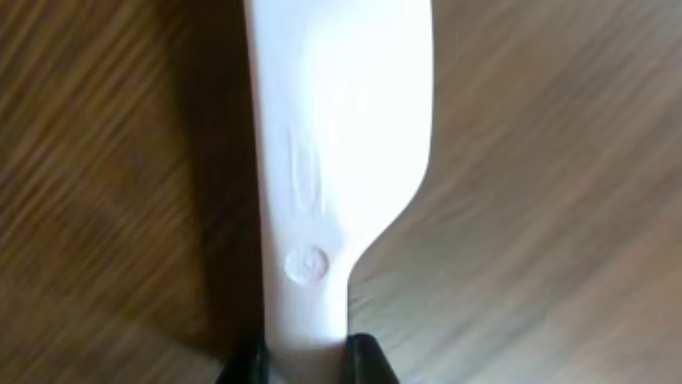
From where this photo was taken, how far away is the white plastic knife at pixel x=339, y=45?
7.0 centimeters.

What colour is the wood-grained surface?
Brown

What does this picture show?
A close-up of a white plastic utensil that looks like a knife, over a brown wood-grained surface, with dark gripper tips at the bottom edge.

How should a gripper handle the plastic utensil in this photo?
Grip it gently by its narrow handle so that the thin plastic doesn't bend or snap.

